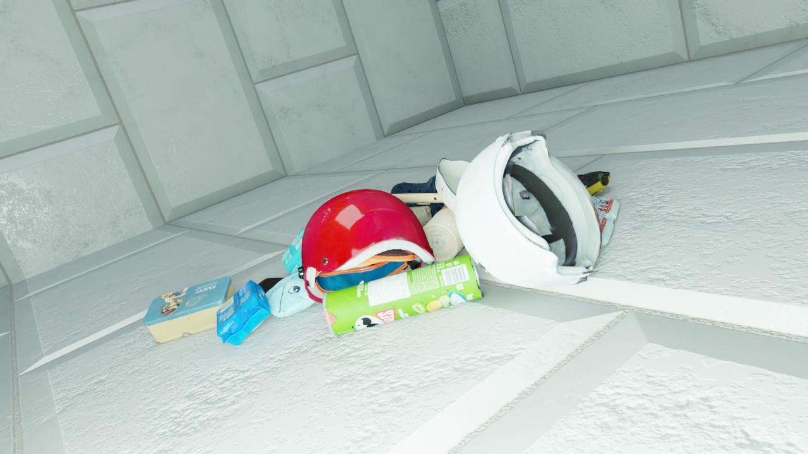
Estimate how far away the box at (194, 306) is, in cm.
112.8
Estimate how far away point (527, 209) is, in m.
0.764
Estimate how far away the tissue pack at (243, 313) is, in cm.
102.1
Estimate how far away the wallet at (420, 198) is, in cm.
115.2
